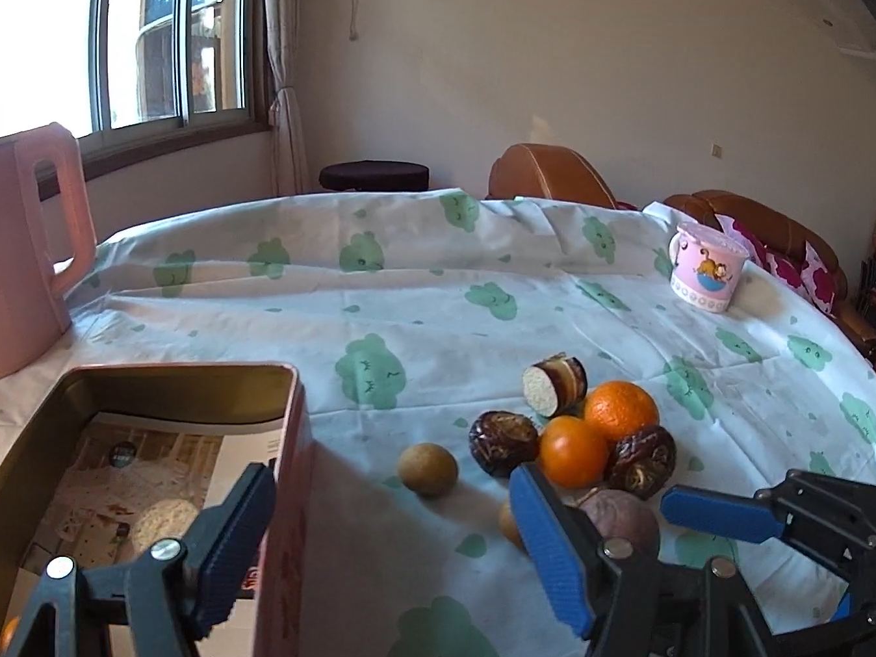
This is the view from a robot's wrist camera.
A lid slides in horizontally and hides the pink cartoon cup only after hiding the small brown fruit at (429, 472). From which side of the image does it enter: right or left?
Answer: left
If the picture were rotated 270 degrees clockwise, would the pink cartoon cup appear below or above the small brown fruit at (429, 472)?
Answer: above
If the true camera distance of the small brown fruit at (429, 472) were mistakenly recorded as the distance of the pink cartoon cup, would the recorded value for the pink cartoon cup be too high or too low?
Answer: too low
